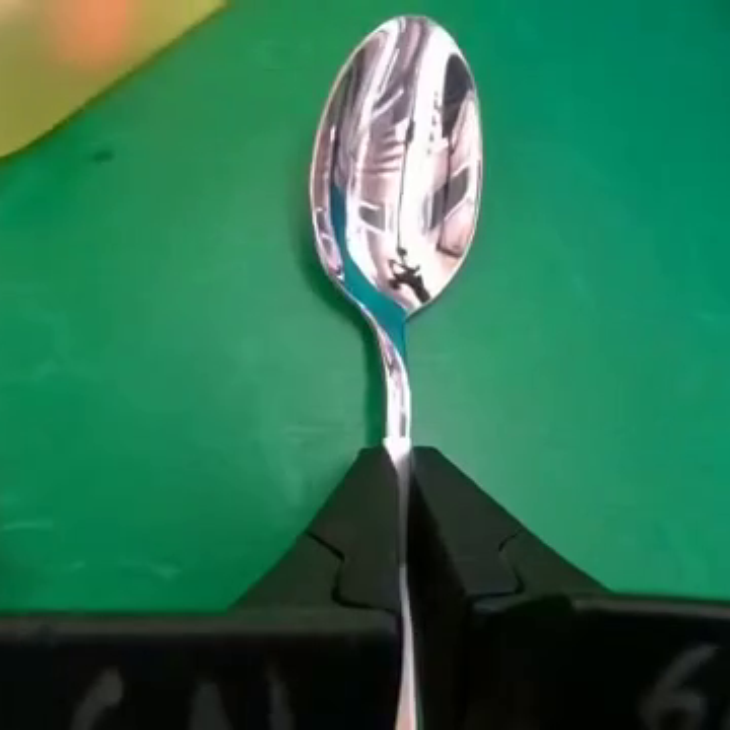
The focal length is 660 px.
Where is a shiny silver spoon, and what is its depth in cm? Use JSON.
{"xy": [396, 183], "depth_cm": 12.0}
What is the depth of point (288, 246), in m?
0.126
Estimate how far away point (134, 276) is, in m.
0.121
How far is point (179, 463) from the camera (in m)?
0.112
